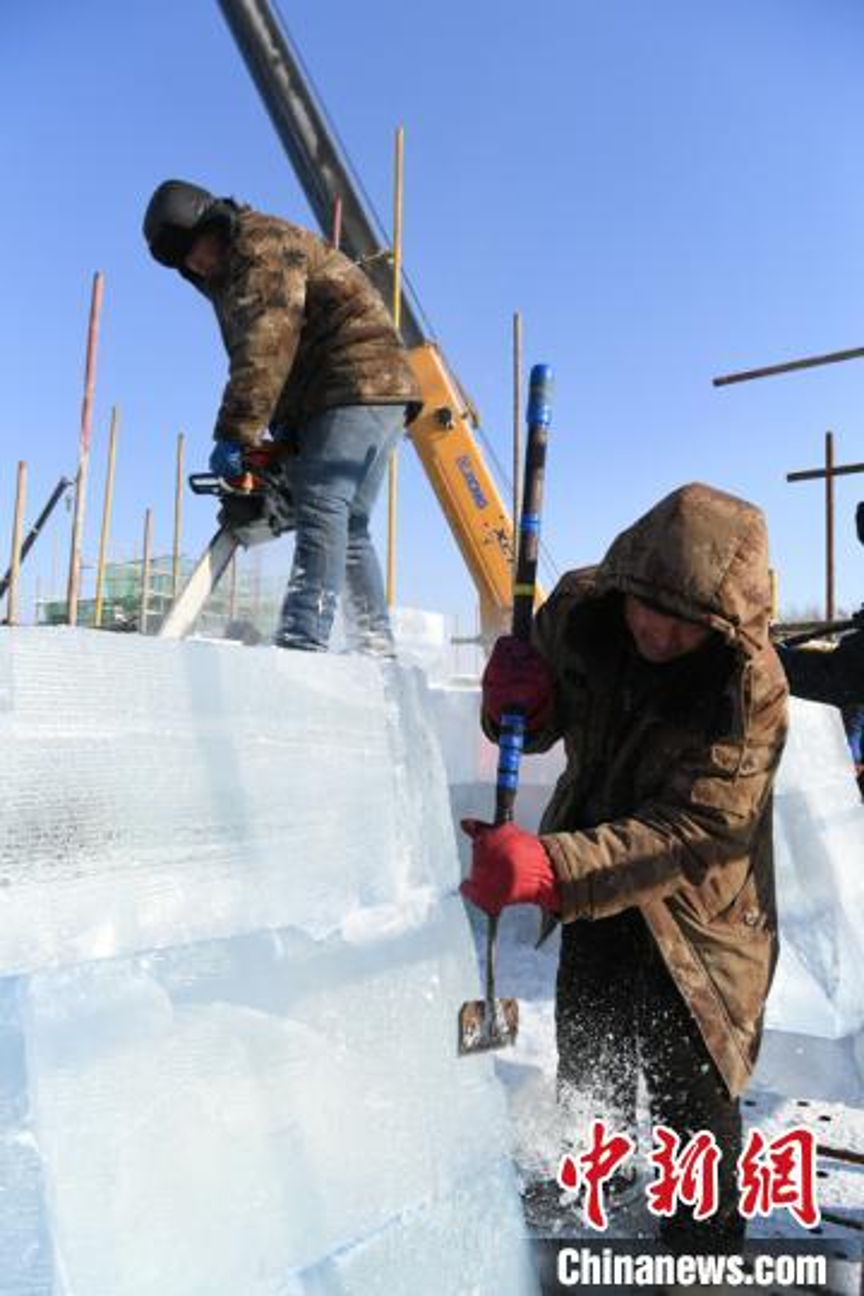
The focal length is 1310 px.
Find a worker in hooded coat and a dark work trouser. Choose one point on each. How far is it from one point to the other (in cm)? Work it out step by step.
Worker in hooded coat: pixel (651, 824), depth ≈ 247.7 cm
Dark work trouser: pixel (649, 1045), depth ≈ 265.3 cm
Gap across the image ≈ 47.0 cm
Depth gap = 265.3 − 247.7 = 17.6 cm
Distance = √(gap across the image² + depth gap²) = √(47.0² + 17.6²) = 50.2 cm
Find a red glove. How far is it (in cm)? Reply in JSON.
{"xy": [507, 870], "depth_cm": 232.5}
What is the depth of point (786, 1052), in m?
3.62
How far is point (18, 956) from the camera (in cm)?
198.9
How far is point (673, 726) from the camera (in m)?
2.64
